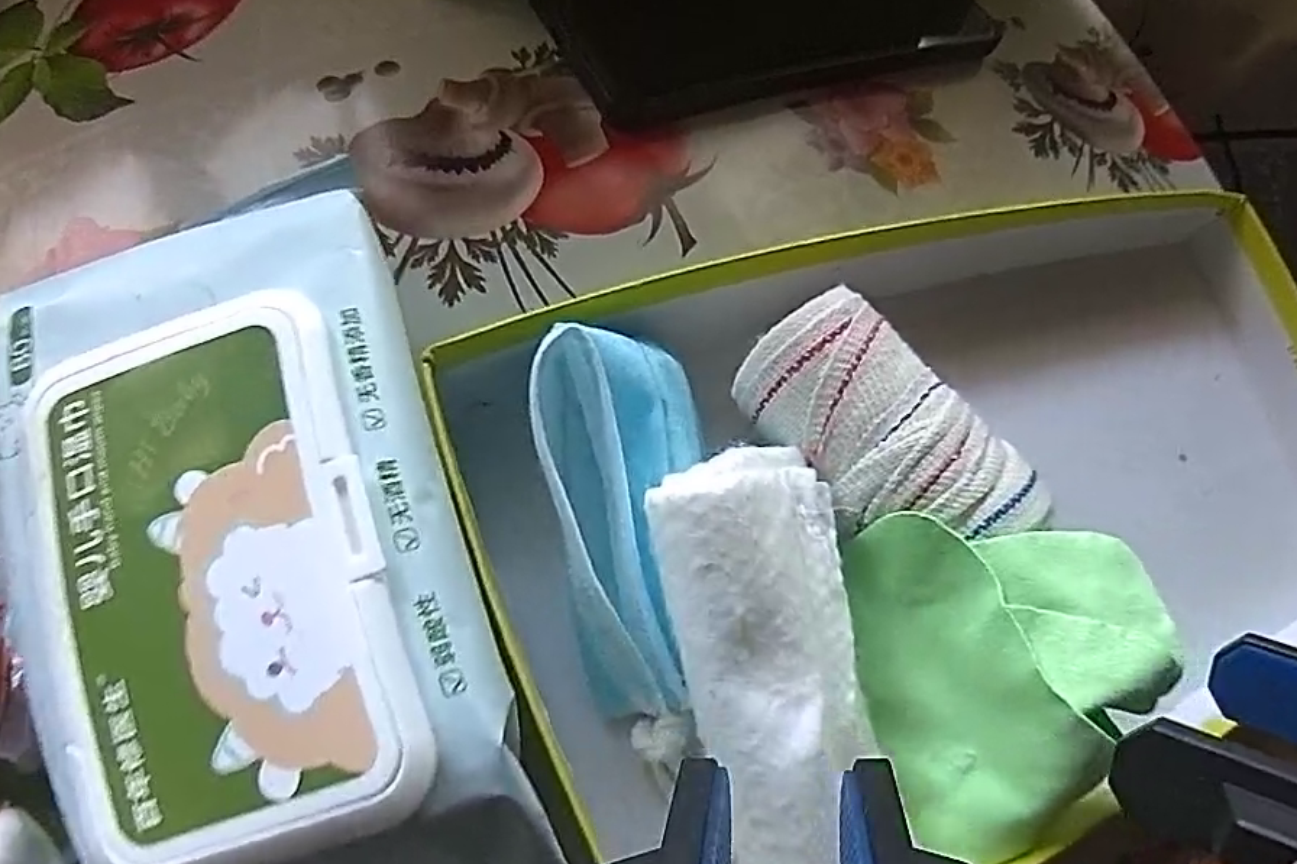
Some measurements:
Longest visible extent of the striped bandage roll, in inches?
2.5 inches
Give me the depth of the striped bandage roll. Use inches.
7.4 inches
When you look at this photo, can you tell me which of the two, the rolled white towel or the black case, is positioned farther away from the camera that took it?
the black case
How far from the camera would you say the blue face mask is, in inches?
6.8 inches
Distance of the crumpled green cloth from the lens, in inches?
7.4 inches
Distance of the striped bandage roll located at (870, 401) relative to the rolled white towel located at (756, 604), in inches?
2.1 inches
